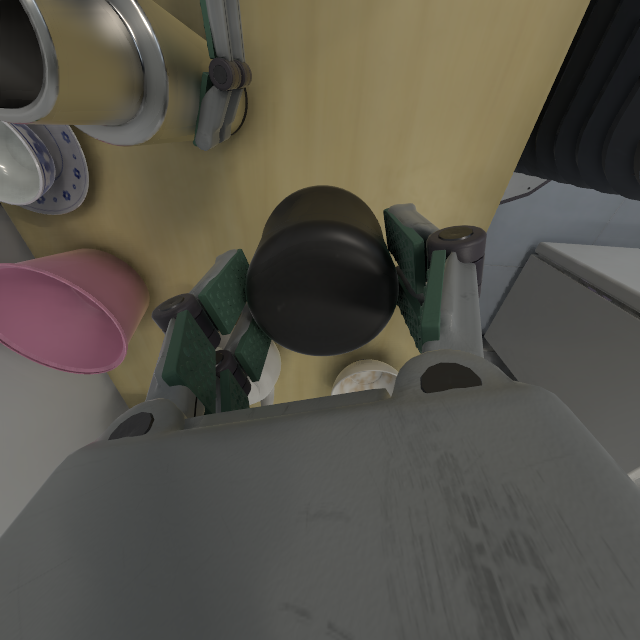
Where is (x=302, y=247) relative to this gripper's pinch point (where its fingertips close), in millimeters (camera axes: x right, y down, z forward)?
(-8, -11, -31)

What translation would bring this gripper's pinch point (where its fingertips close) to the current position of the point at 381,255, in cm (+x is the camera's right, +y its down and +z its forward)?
(2.3, -0.9, -2.7)

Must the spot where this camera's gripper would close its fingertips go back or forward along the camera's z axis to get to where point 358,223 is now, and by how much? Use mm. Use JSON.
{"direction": "back", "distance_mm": 24}

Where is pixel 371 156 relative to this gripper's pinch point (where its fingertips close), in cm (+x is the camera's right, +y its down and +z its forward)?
(6.4, -18.9, 19.6)

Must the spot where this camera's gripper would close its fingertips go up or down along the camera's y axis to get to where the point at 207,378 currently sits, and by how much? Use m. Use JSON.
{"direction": "down", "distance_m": 0.034}

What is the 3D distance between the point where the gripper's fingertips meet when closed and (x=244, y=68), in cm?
19.1

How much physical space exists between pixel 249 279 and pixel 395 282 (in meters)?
0.06

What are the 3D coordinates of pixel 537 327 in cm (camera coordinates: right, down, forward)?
(98.7, 3.4, 117.3)

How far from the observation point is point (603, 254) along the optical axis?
3.591 feet

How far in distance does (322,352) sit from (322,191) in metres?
0.08

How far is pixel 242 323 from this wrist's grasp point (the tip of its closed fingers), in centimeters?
4.4

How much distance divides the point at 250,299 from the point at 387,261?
0.06m

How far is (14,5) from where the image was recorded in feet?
0.38

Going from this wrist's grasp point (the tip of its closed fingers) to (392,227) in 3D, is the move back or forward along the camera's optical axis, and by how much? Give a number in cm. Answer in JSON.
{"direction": "back", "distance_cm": 2.1}

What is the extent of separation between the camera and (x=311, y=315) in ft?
0.38

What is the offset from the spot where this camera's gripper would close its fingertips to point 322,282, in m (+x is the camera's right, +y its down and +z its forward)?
(0.000, 0.001, -0.023)

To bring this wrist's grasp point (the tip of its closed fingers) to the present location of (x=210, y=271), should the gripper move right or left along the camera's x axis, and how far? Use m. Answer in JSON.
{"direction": "left", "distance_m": 0.048}

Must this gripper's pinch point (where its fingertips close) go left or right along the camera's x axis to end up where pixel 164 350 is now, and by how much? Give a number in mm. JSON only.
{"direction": "left", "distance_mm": 43}

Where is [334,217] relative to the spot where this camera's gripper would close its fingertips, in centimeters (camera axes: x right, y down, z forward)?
(0.5, -2.4, -2.7)

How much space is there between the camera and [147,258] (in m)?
0.41
